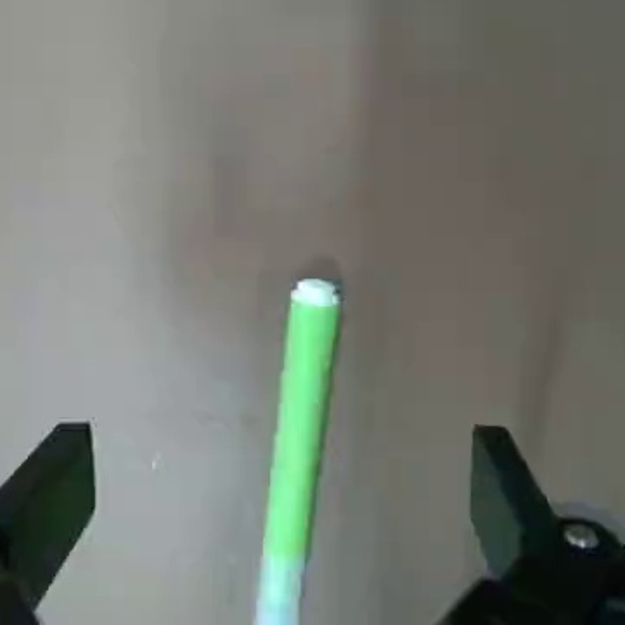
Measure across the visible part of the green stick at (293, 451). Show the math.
Physical span: about 1.5 cm
Edge pixels: (274, 450), (322, 455)
Span in the image = sqrt((322 - 274)^2 + (455 - 450)^2) = 48 px
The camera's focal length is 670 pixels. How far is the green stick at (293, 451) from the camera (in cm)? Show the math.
Depth = focal length * physical span / span in the image = 670 * 1.5 / 48 = 20.9 cm
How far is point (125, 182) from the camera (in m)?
0.190
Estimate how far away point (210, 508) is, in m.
0.205
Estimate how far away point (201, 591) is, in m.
0.209
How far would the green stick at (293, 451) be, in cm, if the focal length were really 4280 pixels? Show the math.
Depth = focal length * physical span / span in the image = 4280 * 1.5 / 48 = 133.8 cm
